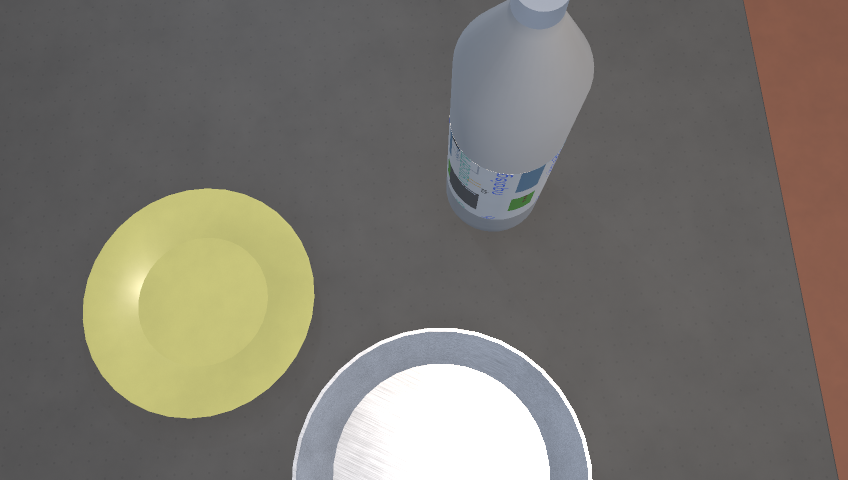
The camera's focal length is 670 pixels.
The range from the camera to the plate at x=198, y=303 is twenty-four inches.
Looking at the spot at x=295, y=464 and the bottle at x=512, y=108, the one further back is the spot at x=295, y=464.
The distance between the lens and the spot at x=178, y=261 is twenty-four inches.
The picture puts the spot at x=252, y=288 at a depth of twenty-four inches.
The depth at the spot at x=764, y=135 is twenty-six inches.
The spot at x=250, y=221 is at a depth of twenty-four inches.
